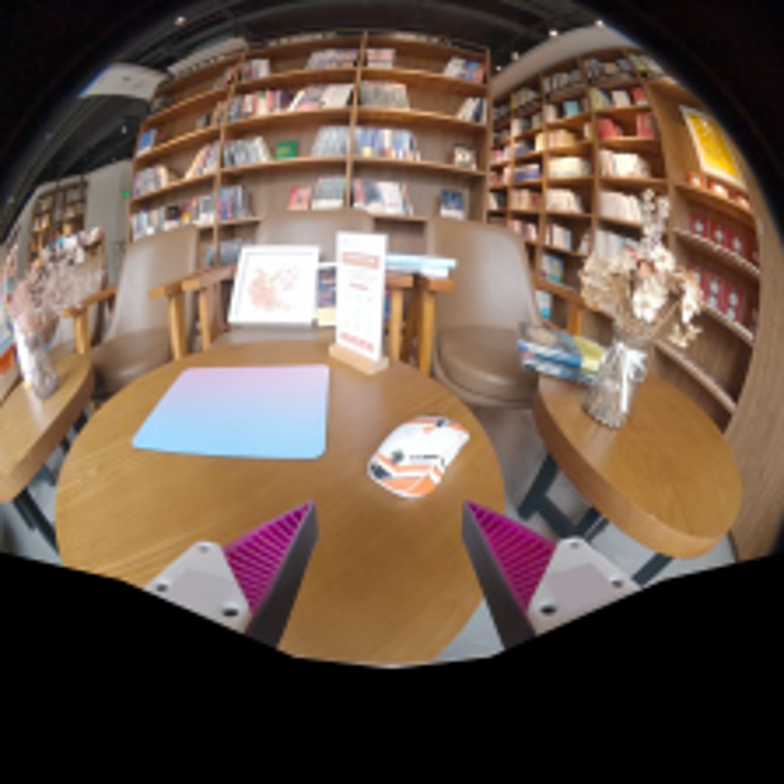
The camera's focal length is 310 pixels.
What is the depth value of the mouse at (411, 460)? 27.5 cm.
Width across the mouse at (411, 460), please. 6.2 cm.
